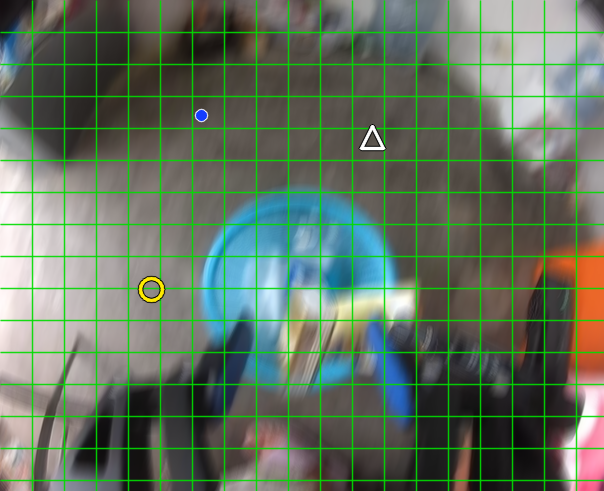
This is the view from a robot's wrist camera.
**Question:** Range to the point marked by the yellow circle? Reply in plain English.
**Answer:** Looks like 0.484 m.

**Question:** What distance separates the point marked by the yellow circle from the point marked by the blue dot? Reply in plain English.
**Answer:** ~0.487 m

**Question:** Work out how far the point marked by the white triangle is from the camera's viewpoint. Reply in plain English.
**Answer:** Estimated at 0.659 m.

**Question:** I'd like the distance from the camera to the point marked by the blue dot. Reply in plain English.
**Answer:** It's roughly 0.610 m from the lens.

